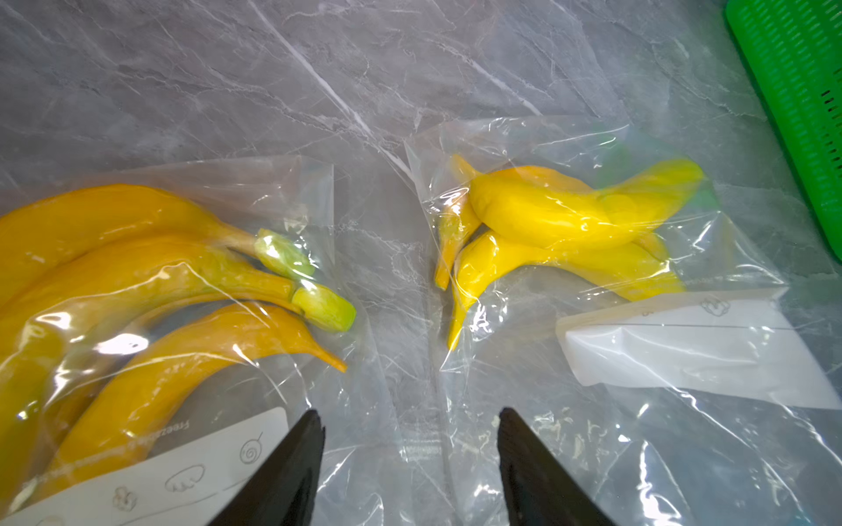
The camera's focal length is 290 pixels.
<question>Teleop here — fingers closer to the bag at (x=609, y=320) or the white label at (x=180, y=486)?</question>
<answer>The white label.</answer>
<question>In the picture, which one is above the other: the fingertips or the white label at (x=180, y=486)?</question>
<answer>The fingertips.</answer>
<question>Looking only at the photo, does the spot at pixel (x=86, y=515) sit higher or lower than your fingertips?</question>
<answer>Lower.</answer>
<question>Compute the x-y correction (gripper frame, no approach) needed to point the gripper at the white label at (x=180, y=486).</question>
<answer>9.7 cm left, 4.8 cm down.</answer>
